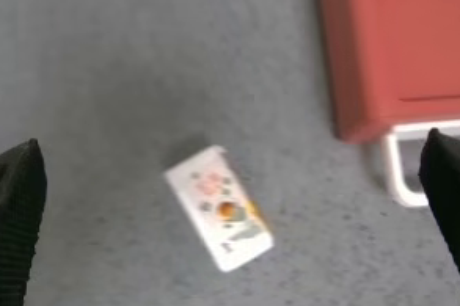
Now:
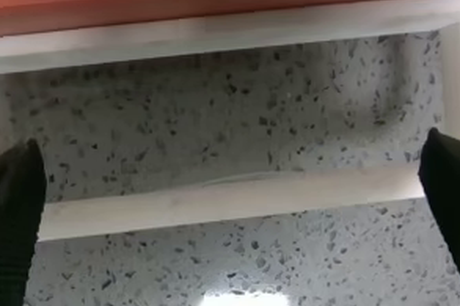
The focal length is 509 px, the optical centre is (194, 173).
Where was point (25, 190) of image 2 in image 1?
on the gripper
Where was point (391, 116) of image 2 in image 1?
out of view
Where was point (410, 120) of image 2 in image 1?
out of view
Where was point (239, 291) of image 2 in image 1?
out of view
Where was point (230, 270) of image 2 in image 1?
out of view
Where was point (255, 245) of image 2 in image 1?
out of view
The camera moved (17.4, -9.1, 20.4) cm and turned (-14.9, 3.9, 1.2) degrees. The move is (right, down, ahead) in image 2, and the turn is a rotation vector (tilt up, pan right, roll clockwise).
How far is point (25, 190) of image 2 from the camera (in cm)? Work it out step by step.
Same point in image 1: it moves with the camera, so can't triangulate
Depth ≈ 10.6 cm
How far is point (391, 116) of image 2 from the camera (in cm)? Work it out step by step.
Same point in image 1: out of view, so can't triangulate
Depth ≈ 18.7 cm
